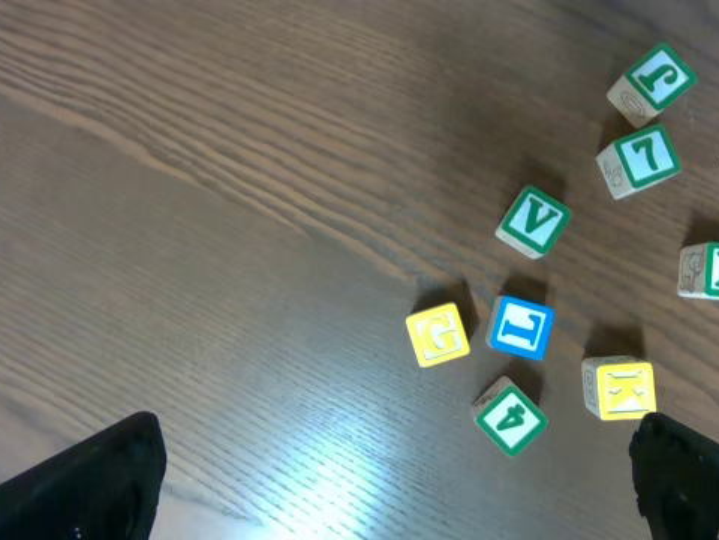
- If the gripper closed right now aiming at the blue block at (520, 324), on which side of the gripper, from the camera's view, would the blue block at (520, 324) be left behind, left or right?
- Right.
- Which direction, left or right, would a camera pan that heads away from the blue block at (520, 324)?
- Left.
